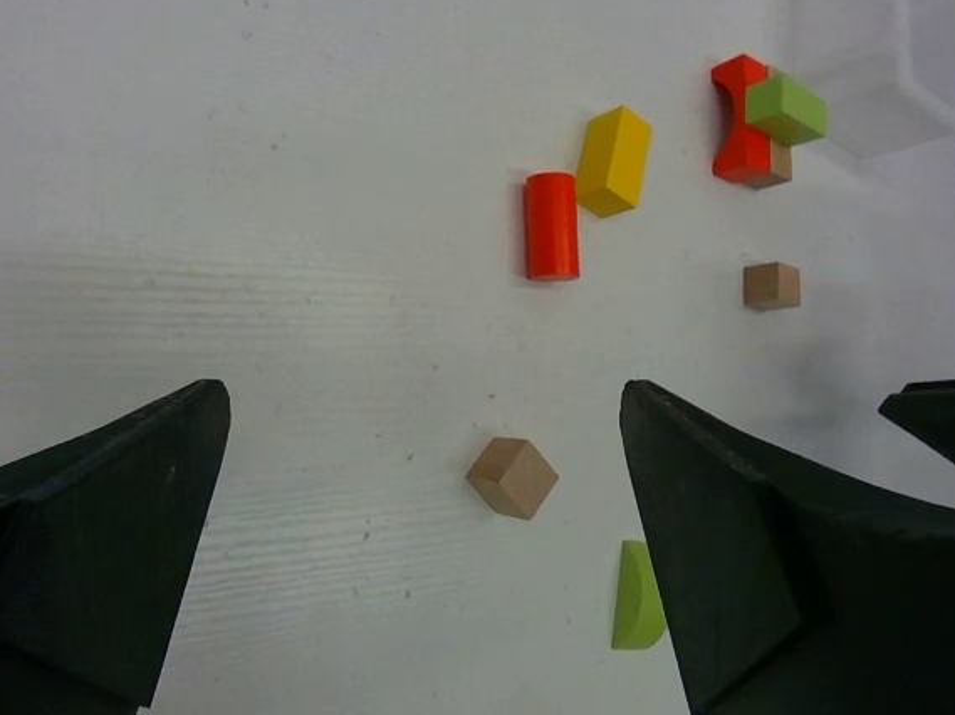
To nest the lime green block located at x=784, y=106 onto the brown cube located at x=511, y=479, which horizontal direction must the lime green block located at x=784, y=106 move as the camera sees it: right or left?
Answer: left
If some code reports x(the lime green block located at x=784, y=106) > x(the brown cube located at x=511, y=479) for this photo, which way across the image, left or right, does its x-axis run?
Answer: right
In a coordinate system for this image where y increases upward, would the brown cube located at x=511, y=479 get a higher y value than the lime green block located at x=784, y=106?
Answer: no
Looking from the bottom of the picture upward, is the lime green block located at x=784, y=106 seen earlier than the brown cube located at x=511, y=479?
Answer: no
